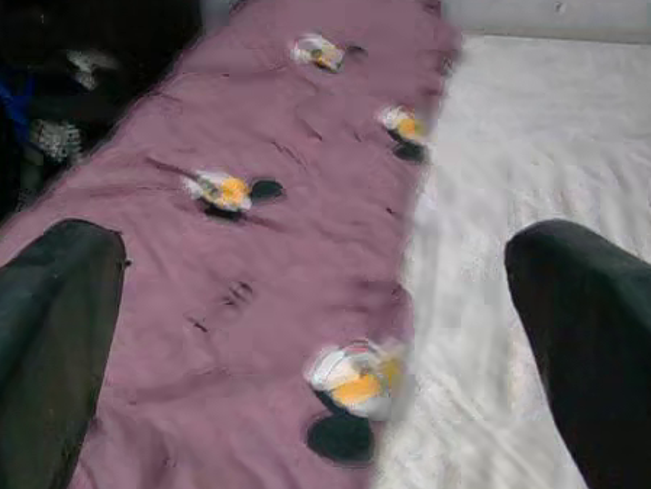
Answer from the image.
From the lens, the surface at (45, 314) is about 6.7 centimetres away.
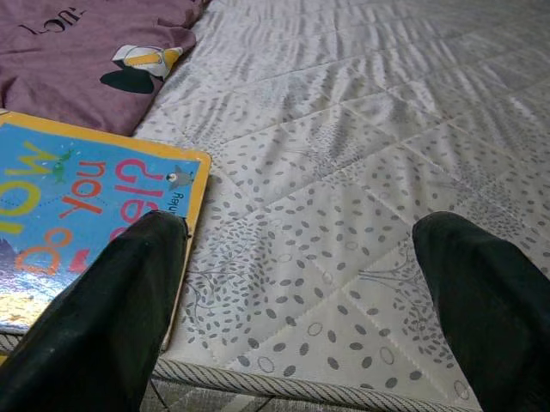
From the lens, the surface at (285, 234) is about 28.8 centimetres away.
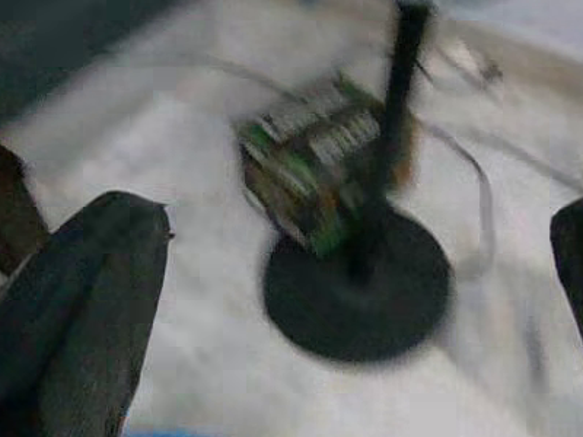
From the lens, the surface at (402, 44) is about 54.9 centimetres away.
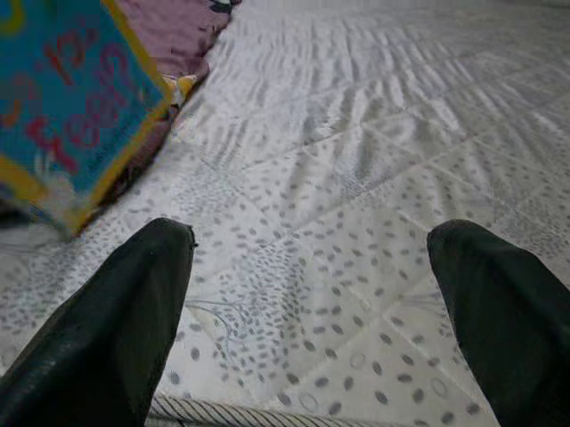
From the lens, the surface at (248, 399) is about 20.2 centimetres away.
